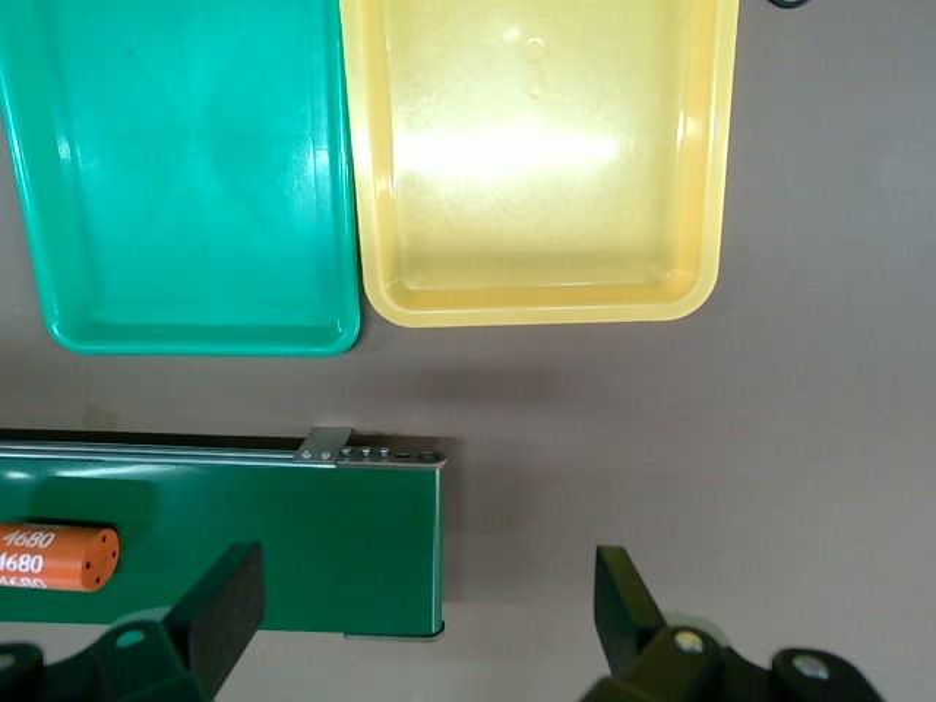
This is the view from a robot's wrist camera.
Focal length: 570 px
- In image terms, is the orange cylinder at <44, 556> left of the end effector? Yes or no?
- Yes.
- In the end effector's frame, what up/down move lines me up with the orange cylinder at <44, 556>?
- Down by 120 mm.
